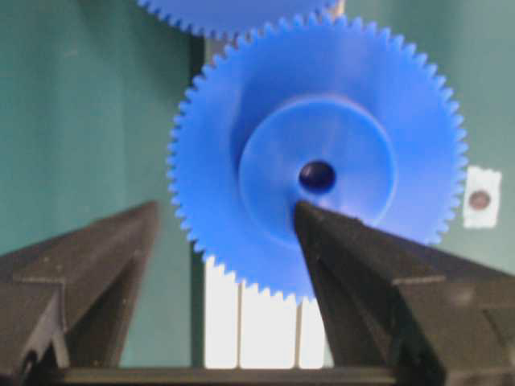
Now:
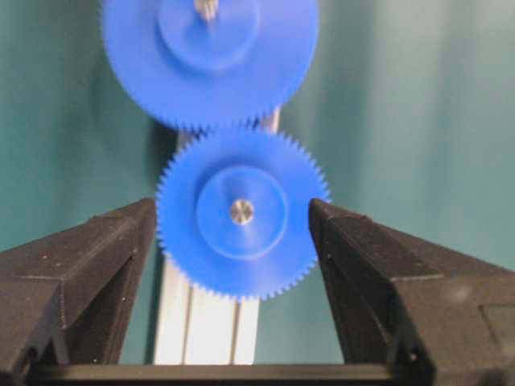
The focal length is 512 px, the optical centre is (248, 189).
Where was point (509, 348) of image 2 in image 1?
on the gripper
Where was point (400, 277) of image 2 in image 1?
on the gripper
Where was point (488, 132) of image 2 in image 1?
out of view
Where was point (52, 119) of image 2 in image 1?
out of view
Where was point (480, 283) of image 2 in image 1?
on the gripper
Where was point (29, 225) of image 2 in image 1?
[21, 139]
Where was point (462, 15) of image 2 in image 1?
out of view
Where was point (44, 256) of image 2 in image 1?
on the gripper
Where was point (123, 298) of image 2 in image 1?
on the gripper
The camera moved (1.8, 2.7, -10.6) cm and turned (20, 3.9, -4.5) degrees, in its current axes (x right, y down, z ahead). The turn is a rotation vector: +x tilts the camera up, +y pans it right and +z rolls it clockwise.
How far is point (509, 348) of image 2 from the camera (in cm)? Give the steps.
Same point in image 1: it moves with the camera, so can't triangulate
Depth ≈ 9.1 cm
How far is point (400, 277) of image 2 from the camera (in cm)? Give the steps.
Same point in image 1: it moves with the camera, so can't triangulate
Depth ≈ 10.0 cm
